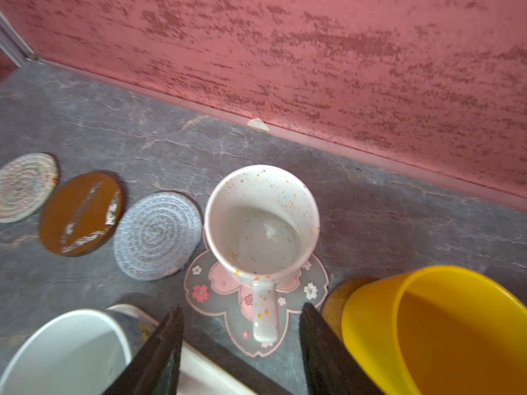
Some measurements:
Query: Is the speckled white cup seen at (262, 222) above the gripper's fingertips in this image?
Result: Yes.
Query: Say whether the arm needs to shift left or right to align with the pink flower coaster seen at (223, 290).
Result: My answer: left.
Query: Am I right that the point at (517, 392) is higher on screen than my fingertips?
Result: No.
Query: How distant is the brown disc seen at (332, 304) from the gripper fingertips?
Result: Distance is 16.5 centimeters.
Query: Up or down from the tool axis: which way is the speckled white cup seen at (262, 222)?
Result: Shift down.
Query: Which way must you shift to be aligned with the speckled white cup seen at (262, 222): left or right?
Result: Right!
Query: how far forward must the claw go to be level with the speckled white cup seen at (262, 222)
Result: 16.6 centimeters along the approach axis.
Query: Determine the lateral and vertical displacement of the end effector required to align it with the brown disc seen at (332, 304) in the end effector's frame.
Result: Shift 9.3 centimeters right and 10.3 centimeters down.
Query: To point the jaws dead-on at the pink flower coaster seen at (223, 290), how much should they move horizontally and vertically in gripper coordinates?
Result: You'd move 1.7 centimeters left and 10.9 centimeters down.
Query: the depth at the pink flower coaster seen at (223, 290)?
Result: The depth is 24.2 centimeters.
